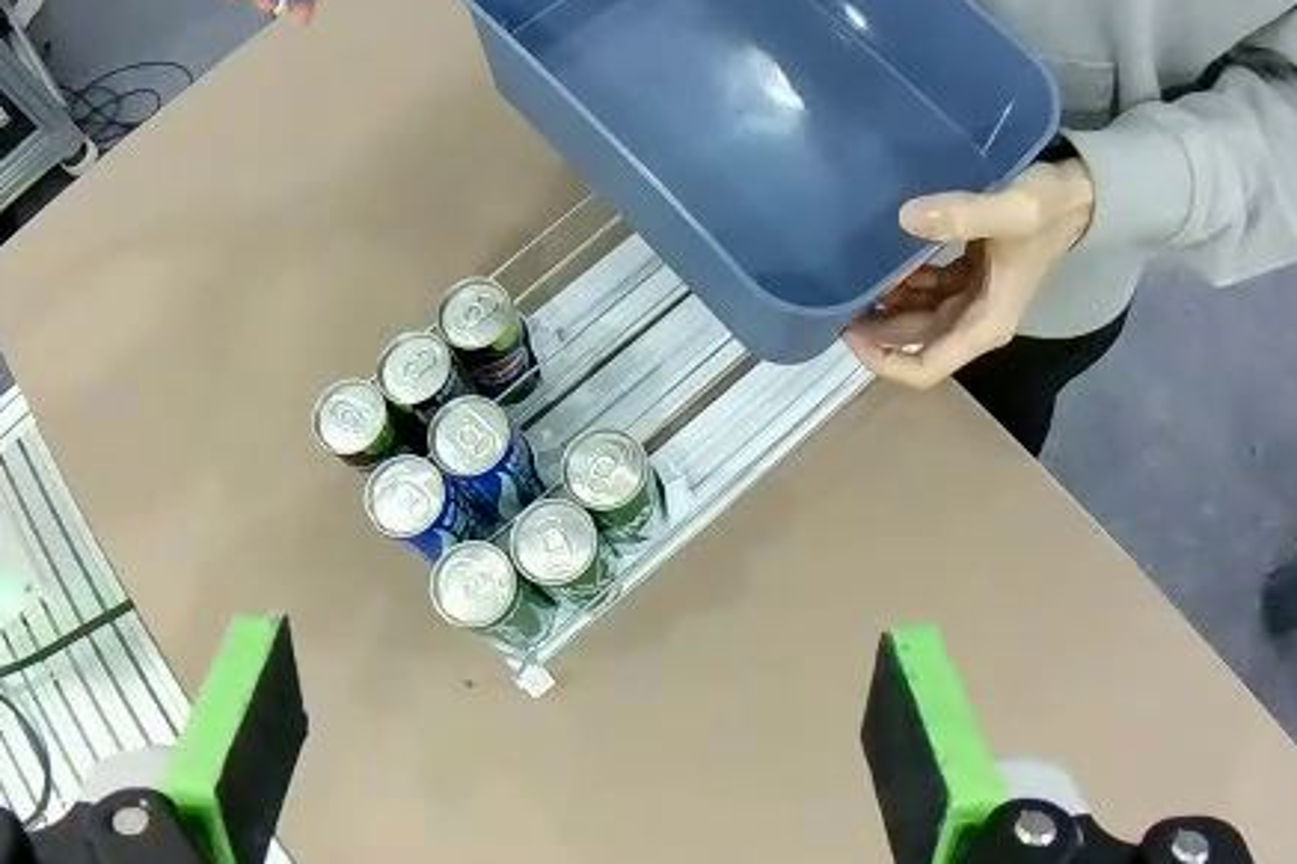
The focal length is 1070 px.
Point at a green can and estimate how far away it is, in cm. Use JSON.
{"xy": [609, 473], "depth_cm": 62.6}
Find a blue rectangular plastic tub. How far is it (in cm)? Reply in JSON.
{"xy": [728, 48], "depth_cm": 61.2}
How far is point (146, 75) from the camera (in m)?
2.19
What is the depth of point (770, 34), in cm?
61.2
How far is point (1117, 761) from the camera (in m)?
0.63
